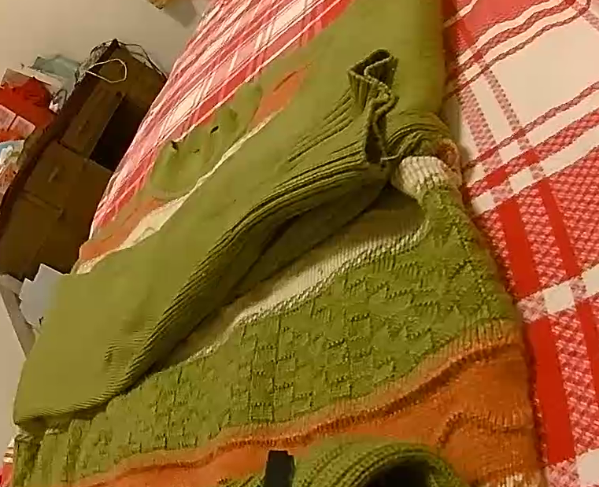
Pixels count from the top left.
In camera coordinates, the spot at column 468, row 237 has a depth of 11.6 centimeters.
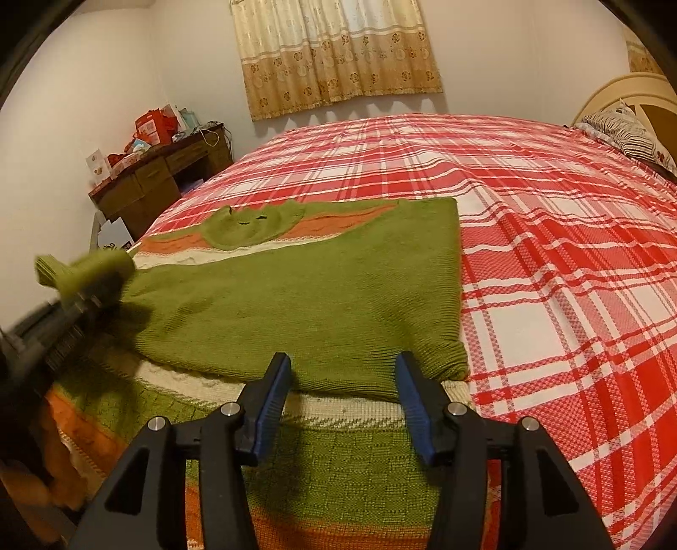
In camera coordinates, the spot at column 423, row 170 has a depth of 31.0 centimeters.
